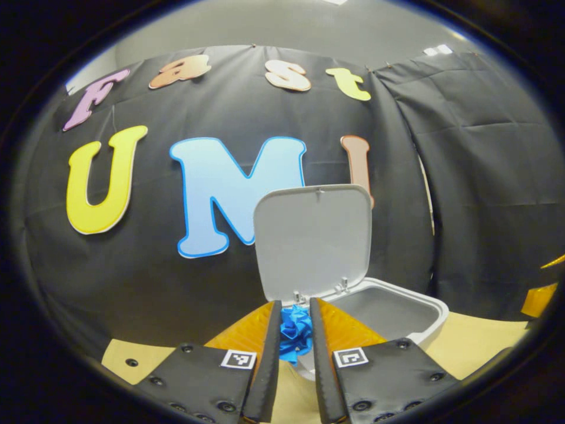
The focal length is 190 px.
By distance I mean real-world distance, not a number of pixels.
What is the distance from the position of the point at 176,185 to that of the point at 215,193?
0.11m

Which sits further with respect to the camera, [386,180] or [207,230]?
[386,180]

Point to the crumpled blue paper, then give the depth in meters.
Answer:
(295, 331), 0.105 meters

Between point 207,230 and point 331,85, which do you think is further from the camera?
point 331,85

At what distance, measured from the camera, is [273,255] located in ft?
0.89

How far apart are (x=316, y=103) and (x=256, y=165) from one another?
16.58 inches

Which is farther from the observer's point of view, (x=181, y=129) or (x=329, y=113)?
(x=329, y=113)

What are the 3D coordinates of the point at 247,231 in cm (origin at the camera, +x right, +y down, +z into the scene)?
(-9.0, 5.5, 47.4)

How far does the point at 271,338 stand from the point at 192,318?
493 mm

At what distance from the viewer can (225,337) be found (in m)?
0.07

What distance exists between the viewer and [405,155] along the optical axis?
667 mm

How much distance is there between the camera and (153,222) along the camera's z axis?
0.41 metres

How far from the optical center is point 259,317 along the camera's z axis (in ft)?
0.34

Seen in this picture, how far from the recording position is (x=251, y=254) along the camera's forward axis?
48.2 centimetres

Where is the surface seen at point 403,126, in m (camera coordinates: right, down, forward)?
(0.555, -0.458, 0.660)

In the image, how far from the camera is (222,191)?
46.4cm

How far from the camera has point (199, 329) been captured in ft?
1.34

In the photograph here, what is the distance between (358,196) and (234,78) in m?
0.68
